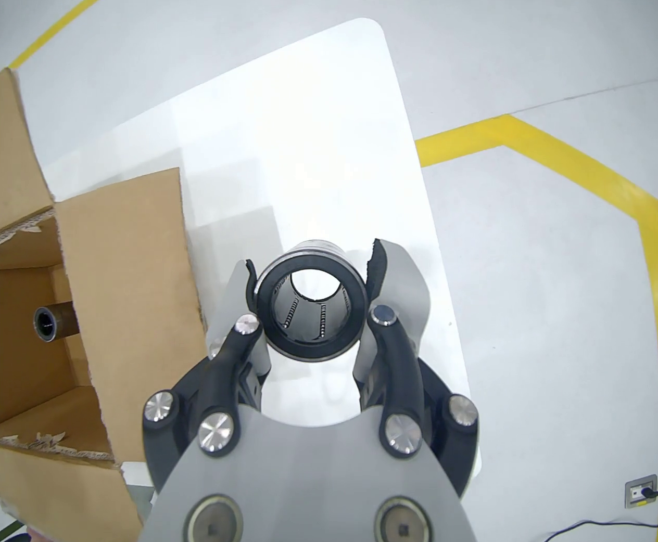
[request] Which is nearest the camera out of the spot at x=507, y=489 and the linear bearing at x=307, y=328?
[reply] linear bearing at x=307, y=328
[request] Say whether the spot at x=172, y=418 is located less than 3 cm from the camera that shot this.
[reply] No.
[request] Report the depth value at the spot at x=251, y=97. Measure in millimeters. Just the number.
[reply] 314
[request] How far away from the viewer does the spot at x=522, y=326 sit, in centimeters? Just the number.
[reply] 80.6
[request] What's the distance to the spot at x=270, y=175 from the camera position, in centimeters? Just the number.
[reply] 31.8
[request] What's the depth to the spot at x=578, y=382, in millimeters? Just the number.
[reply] 779
